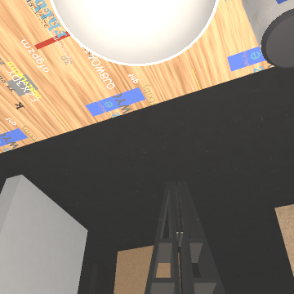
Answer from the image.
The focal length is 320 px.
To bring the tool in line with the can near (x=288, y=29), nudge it right.
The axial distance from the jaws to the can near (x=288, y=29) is 21.5cm.
